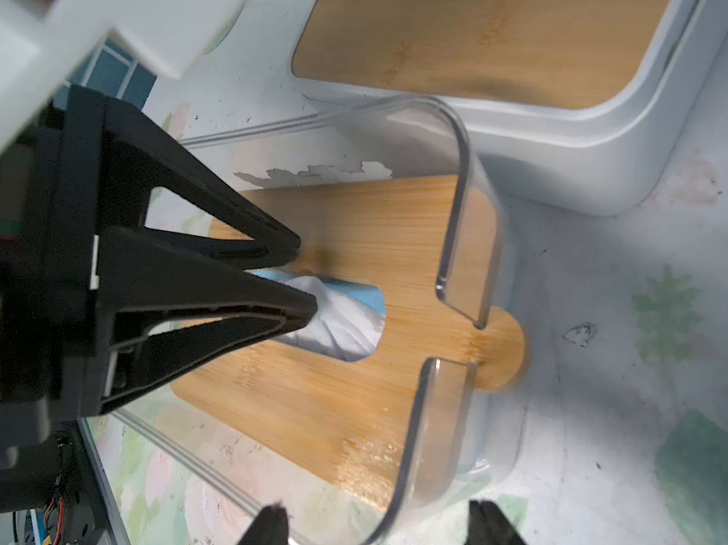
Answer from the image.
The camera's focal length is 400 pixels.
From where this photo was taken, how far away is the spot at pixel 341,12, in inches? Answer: approx. 8.2 in
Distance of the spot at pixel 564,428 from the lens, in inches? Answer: approx. 6.5 in
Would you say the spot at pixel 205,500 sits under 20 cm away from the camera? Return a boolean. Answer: false
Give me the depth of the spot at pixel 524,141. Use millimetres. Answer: approx. 146 mm
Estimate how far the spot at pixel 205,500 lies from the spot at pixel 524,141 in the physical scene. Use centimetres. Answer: approx. 29.1 cm
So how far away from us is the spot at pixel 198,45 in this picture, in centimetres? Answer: approx. 7.3 cm
